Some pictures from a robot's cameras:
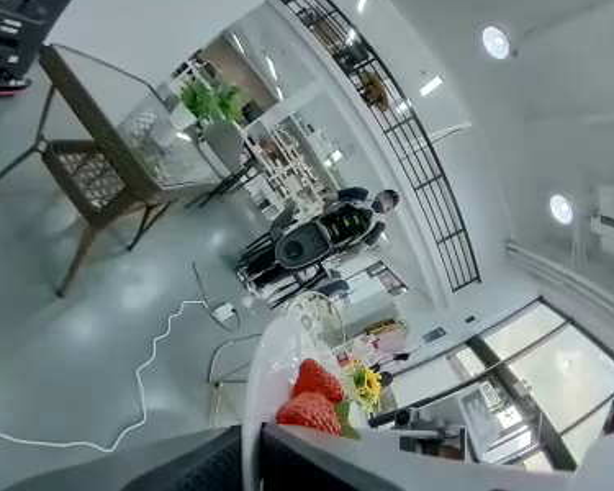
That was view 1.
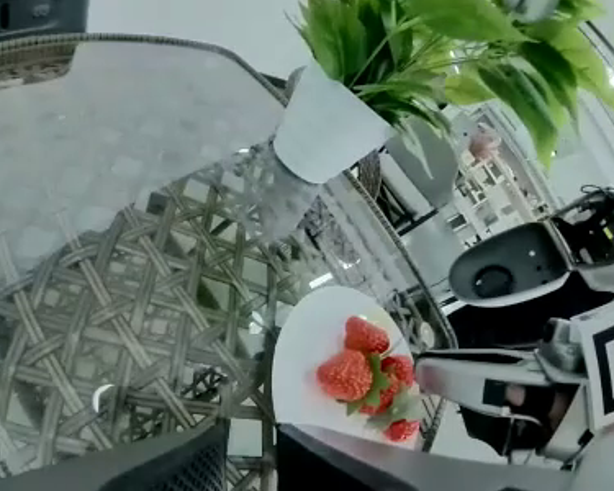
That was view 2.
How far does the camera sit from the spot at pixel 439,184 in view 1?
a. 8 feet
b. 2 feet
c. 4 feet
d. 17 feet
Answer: d
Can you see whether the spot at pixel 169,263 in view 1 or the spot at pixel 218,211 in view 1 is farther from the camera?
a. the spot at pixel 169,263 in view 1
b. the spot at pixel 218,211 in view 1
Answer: b
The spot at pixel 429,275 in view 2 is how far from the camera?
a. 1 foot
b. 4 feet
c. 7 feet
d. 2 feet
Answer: c
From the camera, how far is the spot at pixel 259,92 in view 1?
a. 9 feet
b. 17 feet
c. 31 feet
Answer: b
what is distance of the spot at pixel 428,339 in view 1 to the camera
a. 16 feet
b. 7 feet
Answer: a
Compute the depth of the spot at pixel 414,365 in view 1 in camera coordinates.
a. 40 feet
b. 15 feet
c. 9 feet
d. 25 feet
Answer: b
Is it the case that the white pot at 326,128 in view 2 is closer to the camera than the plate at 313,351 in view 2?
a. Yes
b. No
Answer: b
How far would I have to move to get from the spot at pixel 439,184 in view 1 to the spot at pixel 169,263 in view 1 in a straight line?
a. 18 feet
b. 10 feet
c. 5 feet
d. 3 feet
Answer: a
